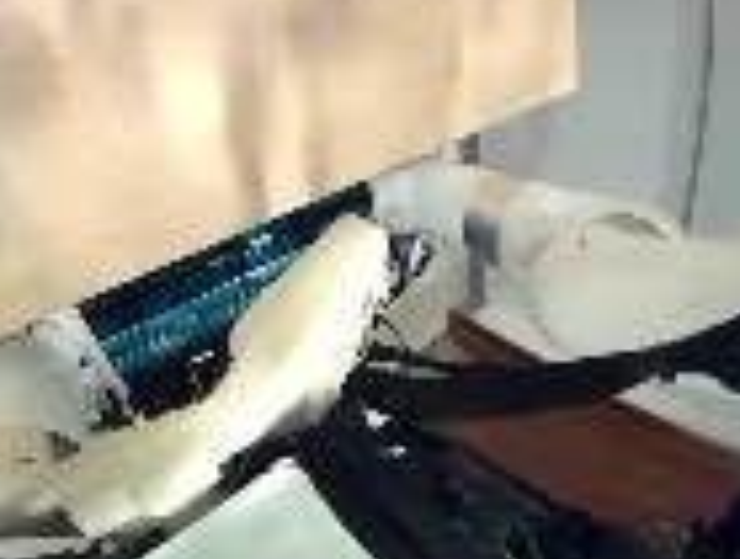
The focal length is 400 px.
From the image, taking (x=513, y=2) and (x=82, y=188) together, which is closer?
(x=82, y=188)

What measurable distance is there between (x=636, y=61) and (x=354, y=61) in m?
0.94

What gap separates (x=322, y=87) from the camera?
324mm

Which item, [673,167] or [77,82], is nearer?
[77,82]

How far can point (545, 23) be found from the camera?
0.48 metres

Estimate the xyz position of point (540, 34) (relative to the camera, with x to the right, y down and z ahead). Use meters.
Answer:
(0.250, -0.348, 0.480)

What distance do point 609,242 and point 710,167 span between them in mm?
933

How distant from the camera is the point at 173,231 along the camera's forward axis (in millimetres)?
307

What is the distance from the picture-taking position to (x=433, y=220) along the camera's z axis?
43.5 cm

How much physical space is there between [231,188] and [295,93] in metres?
0.10

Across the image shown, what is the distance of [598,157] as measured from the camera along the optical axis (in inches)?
41.92

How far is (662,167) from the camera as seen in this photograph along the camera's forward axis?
0.93 metres

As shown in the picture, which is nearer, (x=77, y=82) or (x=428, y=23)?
(x=77, y=82)

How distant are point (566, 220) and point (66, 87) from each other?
0.39 meters

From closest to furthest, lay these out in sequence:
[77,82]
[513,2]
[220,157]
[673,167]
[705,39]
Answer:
1. [77,82]
2. [220,157]
3. [513,2]
4. [705,39]
5. [673,167]

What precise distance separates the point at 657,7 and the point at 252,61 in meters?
1.03

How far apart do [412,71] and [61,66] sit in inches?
12.43

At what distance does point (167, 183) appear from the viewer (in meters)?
0.29

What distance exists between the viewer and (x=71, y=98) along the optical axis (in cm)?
22.0

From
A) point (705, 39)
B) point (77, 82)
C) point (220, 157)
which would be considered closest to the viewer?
point (77, 82)

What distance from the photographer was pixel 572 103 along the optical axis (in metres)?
1.03

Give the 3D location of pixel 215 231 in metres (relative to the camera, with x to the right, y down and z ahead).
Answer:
(-0.127, -0.034, 0.328)

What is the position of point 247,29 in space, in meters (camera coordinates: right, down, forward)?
(-0.101, -0.183, 0.264)
